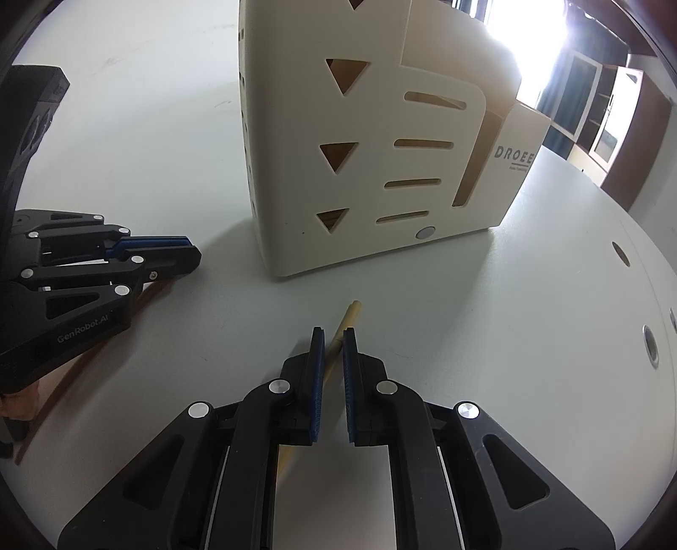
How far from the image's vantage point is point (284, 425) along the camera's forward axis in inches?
2.66

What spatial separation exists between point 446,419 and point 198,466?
7.5cm

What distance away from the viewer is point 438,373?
128 mm

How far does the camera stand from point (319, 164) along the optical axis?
105 mm

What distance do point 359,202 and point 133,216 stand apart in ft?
0.68

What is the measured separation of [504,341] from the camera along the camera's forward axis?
0.14 metres

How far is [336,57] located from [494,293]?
0.18 m

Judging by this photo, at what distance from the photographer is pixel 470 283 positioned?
17.0 centimetres

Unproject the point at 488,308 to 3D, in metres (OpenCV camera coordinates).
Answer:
(0.105, 0.021, 0.158)

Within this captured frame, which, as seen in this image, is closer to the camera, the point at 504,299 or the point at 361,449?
the point at 361,449

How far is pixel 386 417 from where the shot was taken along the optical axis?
0.236 feet

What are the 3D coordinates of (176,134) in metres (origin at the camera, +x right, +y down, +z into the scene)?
(-0.253, -0.226, 0.306)

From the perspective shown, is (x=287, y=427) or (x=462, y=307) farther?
(x=462, y=307)

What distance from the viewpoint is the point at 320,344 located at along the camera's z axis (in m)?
0.11

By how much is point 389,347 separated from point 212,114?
473mm

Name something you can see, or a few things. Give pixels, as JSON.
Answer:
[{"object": "light bamboo chopstick", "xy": [345, 323]}, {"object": "brown stick", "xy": [72, 372]}]

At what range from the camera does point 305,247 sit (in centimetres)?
14.3

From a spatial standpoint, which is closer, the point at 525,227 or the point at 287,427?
the point at 287,427
